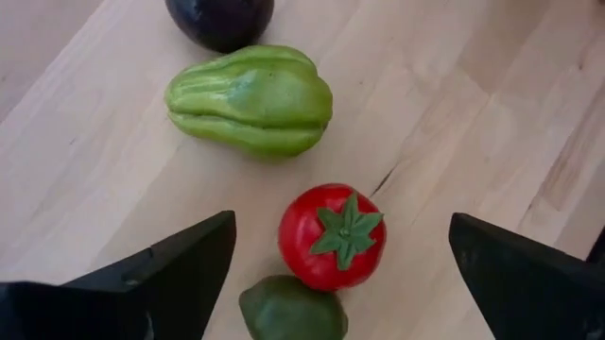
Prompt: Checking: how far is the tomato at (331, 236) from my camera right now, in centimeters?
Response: Estimated at 17.3 centimeters.

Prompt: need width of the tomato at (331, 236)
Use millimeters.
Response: Maybe 64 millimeters.

